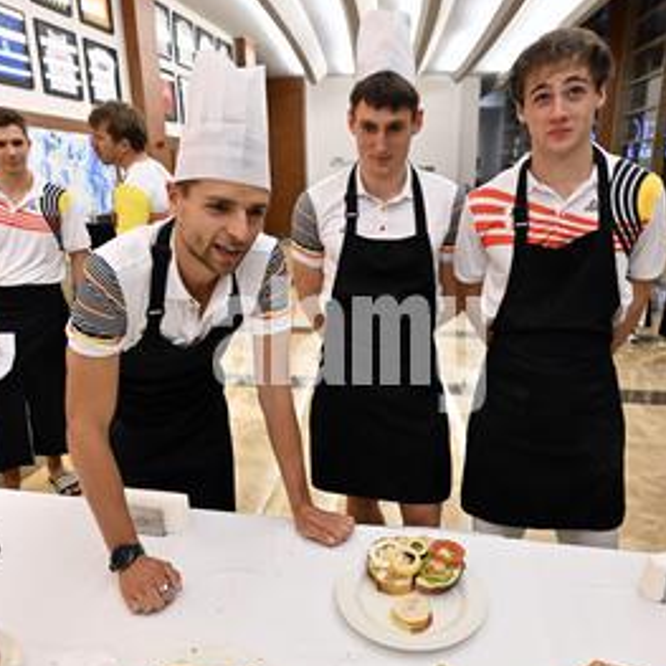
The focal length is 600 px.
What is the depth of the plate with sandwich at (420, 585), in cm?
95.7
